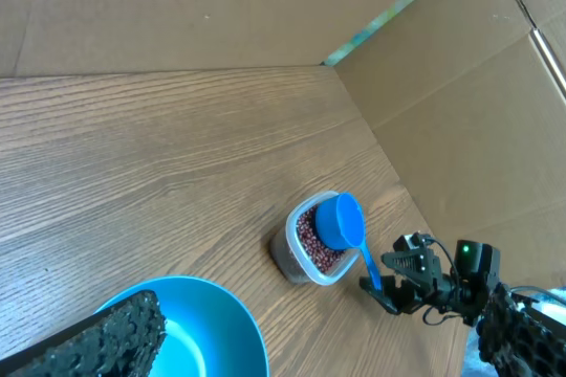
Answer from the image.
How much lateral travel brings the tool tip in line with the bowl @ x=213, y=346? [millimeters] 115 to the left
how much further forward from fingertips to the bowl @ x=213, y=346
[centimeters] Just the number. 16.3
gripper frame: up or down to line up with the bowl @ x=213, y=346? down
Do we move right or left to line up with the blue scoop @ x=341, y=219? right
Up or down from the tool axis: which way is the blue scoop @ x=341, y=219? down
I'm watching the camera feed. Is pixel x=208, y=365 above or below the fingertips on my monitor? below
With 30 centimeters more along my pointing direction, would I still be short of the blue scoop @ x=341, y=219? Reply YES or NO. YES
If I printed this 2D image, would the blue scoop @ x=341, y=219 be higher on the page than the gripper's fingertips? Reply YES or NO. YES
